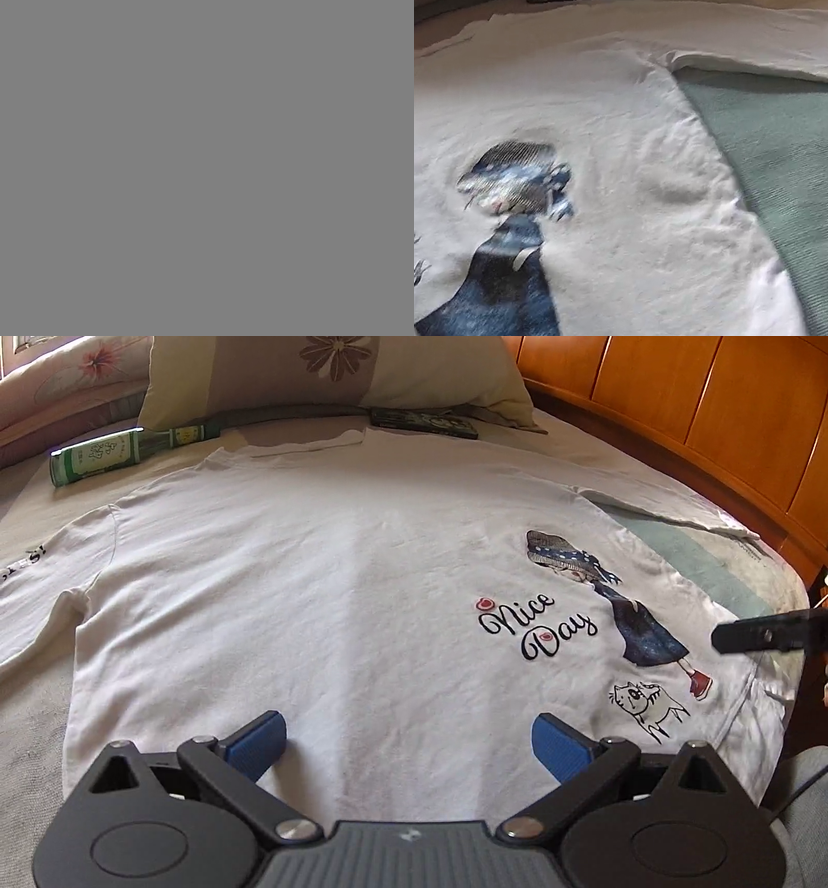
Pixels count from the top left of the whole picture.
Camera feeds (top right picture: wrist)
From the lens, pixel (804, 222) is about 20.0 centimetres away.
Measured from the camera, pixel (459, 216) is 24.0 centimetres away.
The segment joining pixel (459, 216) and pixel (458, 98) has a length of 15.0 centimetres.
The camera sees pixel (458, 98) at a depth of 35.5 centimetres.
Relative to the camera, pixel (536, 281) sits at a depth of 20.0 centimetres.
